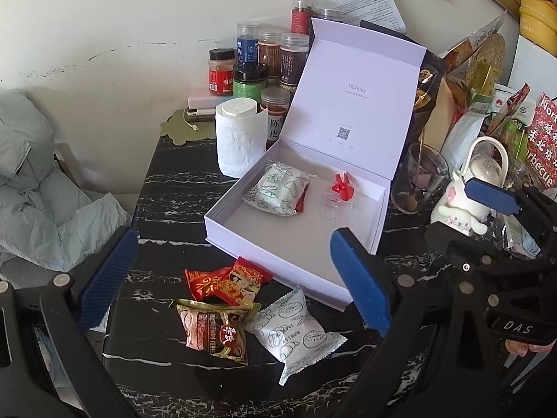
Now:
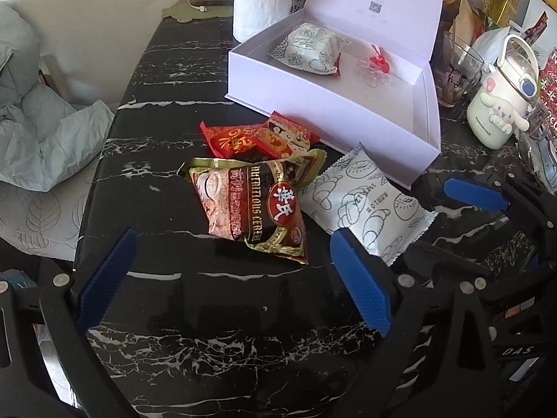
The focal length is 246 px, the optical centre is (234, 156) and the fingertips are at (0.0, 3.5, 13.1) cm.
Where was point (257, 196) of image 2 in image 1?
[213, 330]
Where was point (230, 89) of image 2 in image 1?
[208, 236]
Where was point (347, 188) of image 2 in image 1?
[274, 325]
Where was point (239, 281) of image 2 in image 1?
[206, 370]
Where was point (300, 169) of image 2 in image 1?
[241, 316]
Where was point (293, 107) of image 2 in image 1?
[252, 258]
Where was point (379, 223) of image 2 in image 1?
[289, 350]
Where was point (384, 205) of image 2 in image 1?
[295, 339]
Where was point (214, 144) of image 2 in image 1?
[193, 287]
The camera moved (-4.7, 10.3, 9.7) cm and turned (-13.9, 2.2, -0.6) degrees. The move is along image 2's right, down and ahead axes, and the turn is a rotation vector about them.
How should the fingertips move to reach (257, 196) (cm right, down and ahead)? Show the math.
In image 1: (213, 330)
Lens distortion: too large to triangulate
Depth ~ 15.3 cm
Right of the camera = (x - centre x) * depth / focal length = (257 - 234) * 15.3 / 246 = 1.4 cm
Down from the camera = (y - centre y) * depth / focal length = (196 - 156) * 15.3 / 246 = 2.5 cm
From the fingertips = (right, down, depth) - fingertips = (1.4, 2.5, 15.3) - (0.0, 3.5, 13.1) = (1.4, -1.0, 2.2) cm
Would closing now pinch that exact spot? no
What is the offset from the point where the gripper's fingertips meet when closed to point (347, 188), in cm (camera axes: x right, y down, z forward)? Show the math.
In image 1: (274, 325)
Lens distortion: large, but it mostly cancels out here
Without the rotation = (274, 325) rotated by (13.9, -2.2, 0.6) degrees = (259, 248)
Parallax in x = 259 - 347 = -88 px
Pixels from centre = 259 - 234 = 25 px
Depth = (focal length * move right - pixels from centre * move ahead) / parallax = (246 * (-4.7) - 25 * 9.7) / (-88) = (-1156.2 - 242.5) / (-88) = -1398.7 / (-88) = 15.9 cm
Right of the camera ~ 7.9 cm
Down from the camera ~ 2.3 cm
From the fingertips = (right, down, depth) - fingertips = (7.9, 2.3, 15.9) - (0.0, 3.5, 13.1) = (7.9, -1.2, 2.8) cm
Would closing now pinch that exact spot? no
